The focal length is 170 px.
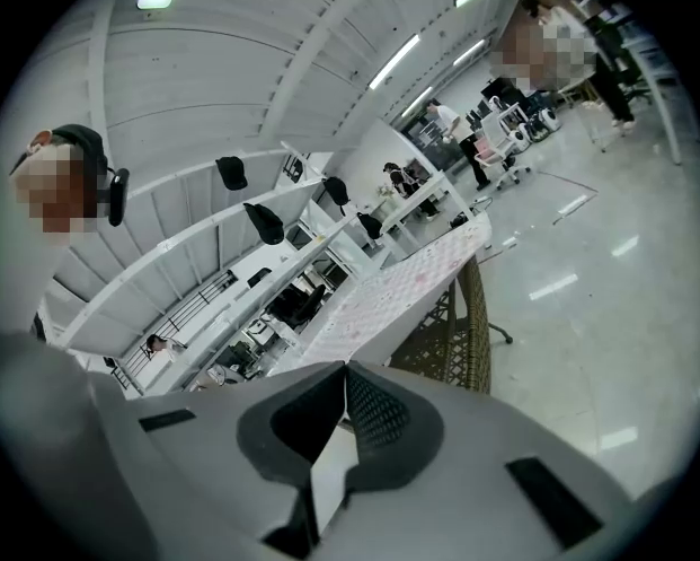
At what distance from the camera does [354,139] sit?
3.749 meters

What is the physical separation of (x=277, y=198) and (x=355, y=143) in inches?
168.63

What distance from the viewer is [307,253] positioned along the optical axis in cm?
92.1

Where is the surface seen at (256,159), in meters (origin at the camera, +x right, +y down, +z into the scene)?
(-0.732, -0.945, 1.066)

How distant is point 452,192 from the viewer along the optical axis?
1.115 meters

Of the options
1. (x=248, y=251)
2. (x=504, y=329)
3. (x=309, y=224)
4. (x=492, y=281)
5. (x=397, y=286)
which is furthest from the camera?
(x=309, y=224)

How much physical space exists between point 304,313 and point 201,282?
3.124ft

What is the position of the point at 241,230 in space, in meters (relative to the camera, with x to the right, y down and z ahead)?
(-0.726, -0.333, 1.006)

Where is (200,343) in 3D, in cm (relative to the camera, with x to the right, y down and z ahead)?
(-54.2, 22.9, 47.6)

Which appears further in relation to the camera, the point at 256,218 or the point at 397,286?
the point at 256,218

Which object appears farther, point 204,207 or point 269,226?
point 204,207

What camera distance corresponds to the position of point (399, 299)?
450mm

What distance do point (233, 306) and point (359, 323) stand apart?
1.645 ft

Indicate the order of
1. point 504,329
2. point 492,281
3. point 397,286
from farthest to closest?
point 492,281 > point 504,329 > point 397,286

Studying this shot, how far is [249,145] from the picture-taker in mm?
1784

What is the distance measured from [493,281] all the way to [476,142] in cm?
189.4

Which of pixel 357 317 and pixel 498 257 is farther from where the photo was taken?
pixel 498 257

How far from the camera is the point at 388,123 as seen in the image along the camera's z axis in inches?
130.63

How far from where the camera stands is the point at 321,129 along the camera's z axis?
2715 mm

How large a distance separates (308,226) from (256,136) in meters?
1.713

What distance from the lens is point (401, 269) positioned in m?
0.590

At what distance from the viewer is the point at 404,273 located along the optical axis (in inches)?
21.30

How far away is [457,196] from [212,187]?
1.841 m
